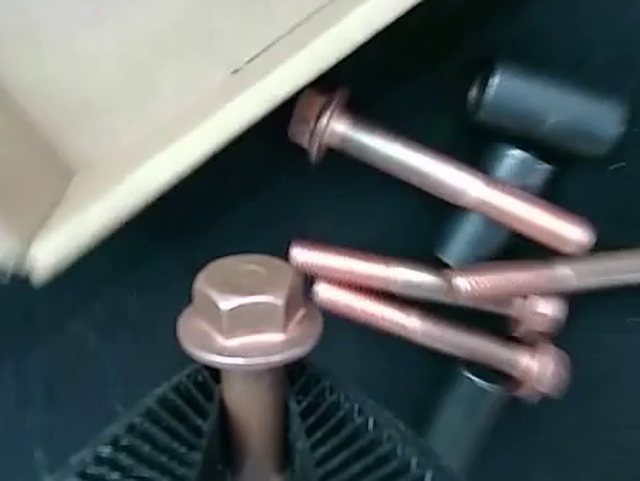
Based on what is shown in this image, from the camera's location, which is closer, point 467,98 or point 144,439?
point 144,439

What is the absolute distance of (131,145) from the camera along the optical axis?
17.3 centimetres

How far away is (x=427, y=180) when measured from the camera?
0.175 meters

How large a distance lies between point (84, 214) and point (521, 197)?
0.368ft

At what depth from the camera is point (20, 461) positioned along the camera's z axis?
0.724ft

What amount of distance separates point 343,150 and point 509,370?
0.273 feet

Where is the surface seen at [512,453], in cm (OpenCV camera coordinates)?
(6.7, 7.4, 22.2)

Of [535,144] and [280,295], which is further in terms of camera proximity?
[535,144]

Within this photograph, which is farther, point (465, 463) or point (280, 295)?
point (465, 463)

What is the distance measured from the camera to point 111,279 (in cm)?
19.3

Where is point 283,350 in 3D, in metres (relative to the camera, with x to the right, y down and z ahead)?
(-0.006, 0.018, 0.107)

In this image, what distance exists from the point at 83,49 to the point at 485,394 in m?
0.148

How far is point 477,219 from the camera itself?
0.597 feet

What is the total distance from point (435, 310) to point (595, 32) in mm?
87

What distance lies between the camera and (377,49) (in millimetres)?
173

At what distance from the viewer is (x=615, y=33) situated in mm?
170

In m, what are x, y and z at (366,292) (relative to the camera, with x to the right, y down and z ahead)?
(0.014, 0.016, 0.193)

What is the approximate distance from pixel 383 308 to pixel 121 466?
0.111 m

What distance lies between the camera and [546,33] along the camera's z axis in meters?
0.171

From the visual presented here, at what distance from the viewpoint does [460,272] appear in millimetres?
186

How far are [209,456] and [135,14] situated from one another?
0.375 ft
